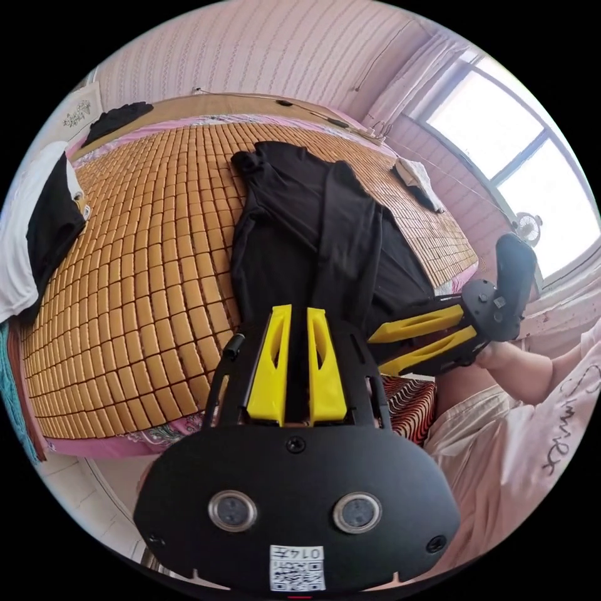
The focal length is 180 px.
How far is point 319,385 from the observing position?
7.0 cm

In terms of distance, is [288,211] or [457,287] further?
[457,287]

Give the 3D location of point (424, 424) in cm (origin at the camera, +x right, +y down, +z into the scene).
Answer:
(25.6, 25.2, 27.1)

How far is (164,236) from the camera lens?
22.4 cm

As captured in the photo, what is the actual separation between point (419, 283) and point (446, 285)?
0.222m

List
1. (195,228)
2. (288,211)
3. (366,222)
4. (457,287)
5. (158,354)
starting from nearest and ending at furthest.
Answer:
(158,354), (195,228), (288,211), (366,222), (457,287)

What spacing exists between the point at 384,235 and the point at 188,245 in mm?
428

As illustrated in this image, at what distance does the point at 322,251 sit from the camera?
0.297 meters

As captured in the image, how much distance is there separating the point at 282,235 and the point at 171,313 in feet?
0.702

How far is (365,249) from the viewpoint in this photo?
34.8 centimetres

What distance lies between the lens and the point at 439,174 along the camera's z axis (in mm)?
1132

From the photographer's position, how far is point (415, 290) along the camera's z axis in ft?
1.208

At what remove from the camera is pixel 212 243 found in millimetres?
251

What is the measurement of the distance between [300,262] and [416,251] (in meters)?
0.394

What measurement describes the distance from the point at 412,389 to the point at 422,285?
0.841 feet

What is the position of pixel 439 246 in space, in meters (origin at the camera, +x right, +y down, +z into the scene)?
(0.544, -0.238, 0.558)

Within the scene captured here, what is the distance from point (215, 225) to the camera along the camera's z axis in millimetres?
262

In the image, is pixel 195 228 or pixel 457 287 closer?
pixel 195 228

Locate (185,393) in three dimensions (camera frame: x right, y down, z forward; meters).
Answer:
(-0.148, 0.108, 0.174)

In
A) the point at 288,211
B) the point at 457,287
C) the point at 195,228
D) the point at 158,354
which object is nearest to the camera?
the point at 158,354

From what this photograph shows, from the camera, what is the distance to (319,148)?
1.697 ft

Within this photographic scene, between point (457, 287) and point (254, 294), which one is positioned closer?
point (254, 294)

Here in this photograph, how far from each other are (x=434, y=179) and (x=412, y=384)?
1.991 m
